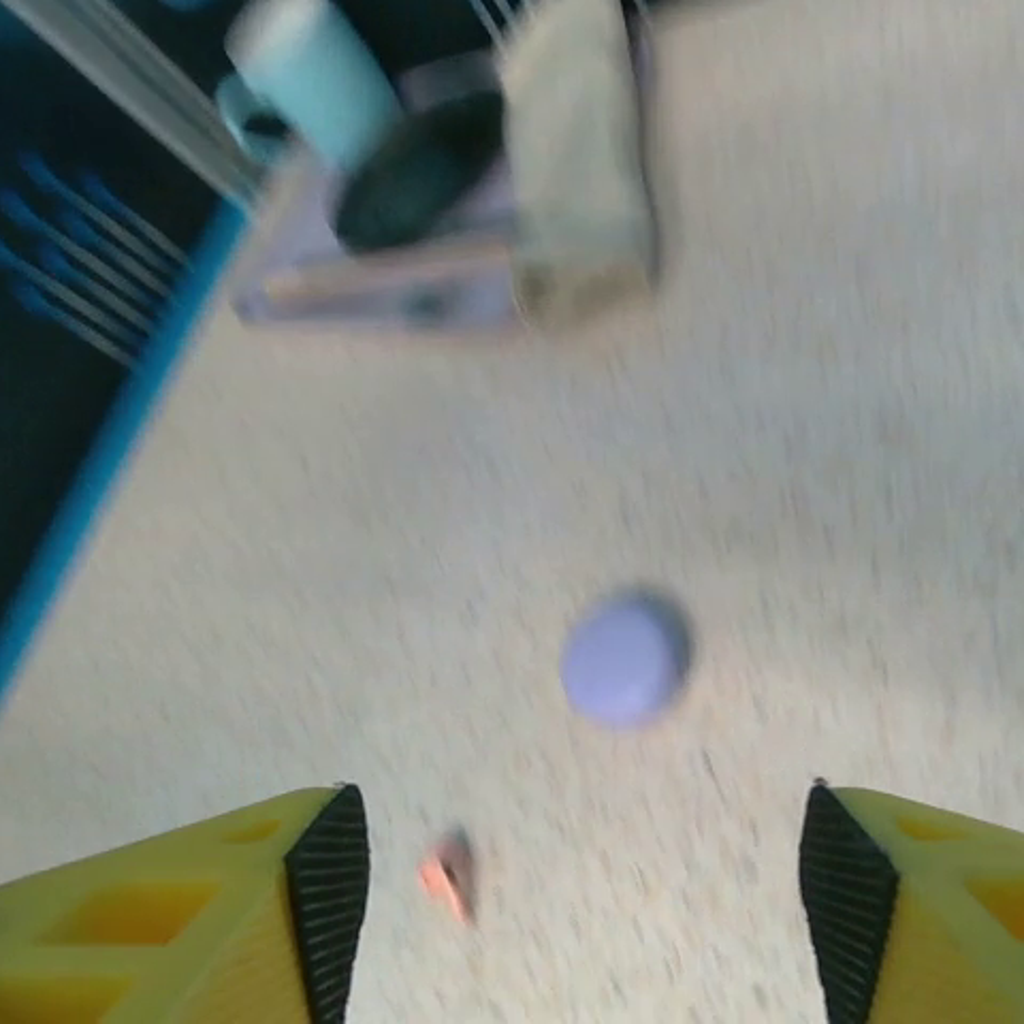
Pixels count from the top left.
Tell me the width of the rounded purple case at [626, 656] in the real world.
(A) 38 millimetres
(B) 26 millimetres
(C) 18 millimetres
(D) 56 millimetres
(D) 56 millimetres
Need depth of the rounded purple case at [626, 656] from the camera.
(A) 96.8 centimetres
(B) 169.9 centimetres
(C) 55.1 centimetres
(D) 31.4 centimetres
(D) 31.4 centimetres
